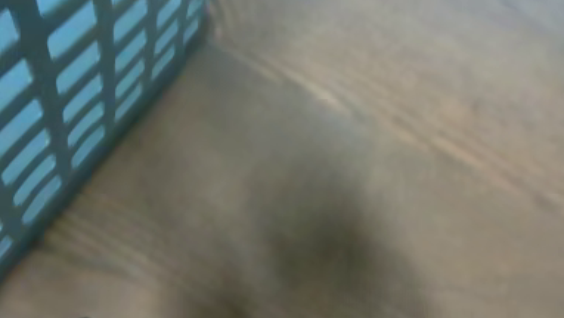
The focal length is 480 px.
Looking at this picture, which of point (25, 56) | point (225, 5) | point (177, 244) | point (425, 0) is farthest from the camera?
point (425, 0)

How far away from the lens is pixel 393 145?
0.370 meters

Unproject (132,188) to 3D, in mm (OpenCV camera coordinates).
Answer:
(-94, 19, 317)

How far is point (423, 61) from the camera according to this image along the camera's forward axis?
1.396 ft

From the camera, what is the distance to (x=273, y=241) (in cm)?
31.2

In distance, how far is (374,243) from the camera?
323 millimetres

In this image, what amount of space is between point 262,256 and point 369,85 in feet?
0.582

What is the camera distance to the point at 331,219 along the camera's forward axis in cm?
32.7

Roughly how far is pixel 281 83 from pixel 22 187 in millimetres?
207

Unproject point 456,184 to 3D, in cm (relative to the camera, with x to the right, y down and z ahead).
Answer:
(13.6, 1.9, 36.0)

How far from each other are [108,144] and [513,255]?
11.37 inches

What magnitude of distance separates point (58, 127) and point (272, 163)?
5.90 inches

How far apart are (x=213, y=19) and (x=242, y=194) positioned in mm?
163

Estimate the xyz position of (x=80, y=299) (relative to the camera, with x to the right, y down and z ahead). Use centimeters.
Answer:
(-11.1, 7.8, 27.6)

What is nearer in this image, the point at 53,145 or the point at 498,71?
the point at 53,145

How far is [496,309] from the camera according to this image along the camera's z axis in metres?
0.310

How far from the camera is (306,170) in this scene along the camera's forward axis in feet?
1.130

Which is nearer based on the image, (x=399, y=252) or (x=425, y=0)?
(x=399, y=252)

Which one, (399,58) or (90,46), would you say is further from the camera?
(399,58)

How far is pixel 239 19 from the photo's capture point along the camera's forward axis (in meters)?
0.412

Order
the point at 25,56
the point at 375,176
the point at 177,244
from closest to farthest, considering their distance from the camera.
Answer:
the point at 25,56
the point at 177,244
the point at 375,176

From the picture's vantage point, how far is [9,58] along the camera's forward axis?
6.70 inches

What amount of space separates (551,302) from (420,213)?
0.112 meters
